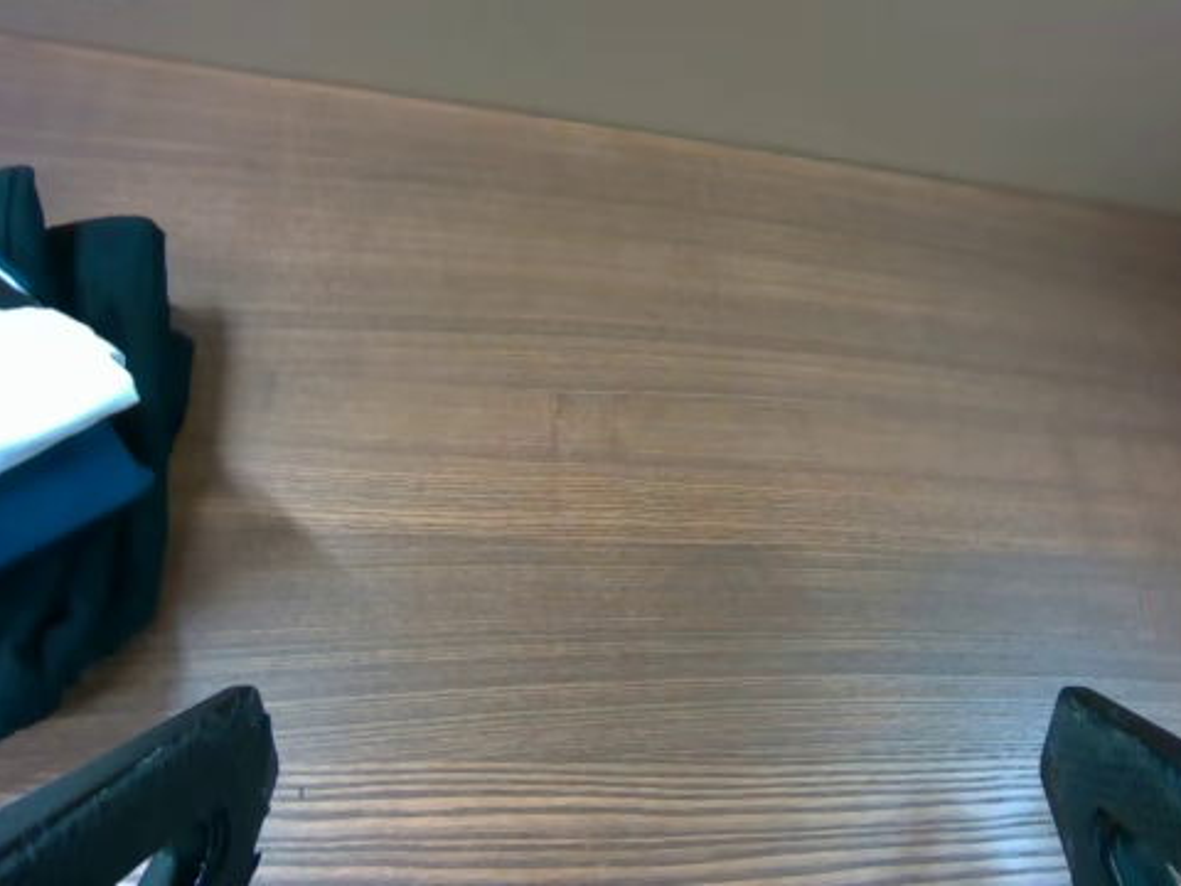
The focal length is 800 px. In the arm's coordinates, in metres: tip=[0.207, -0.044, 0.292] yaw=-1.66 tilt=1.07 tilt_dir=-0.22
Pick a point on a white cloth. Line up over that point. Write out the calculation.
White cloth: at (1, 380)
Going straight down, the gripper lands: below the picture
Error right in the picture ~ -0.201 m
Error up in the picture ~ 0.150 m
Picture right, in the arm's axes = (cos(yaw), sin(yaw)) = (cos(-1.66), sin(-1.66)) = (-0.089, -0.996)
Picture up, in the arm's axes = (-sin(yaw), cos(yaw)) = (0.996, -0.089)
Move = error right * picture right + error up * picture up = -0.201 * (-0.089, -0.996) + 0.150 * (0.996, -0.089) = (0.167, 0.187) m
Target = tip + move = (0.207, -0.044) + (0.167, 0.187) = (0.374, 0.143) m
Length of the move = sqrt(0.167**2 + 0.187**2) = 0.251 m
Already lined up (within 0.02 m)? 0.251 >= 0.02, so no
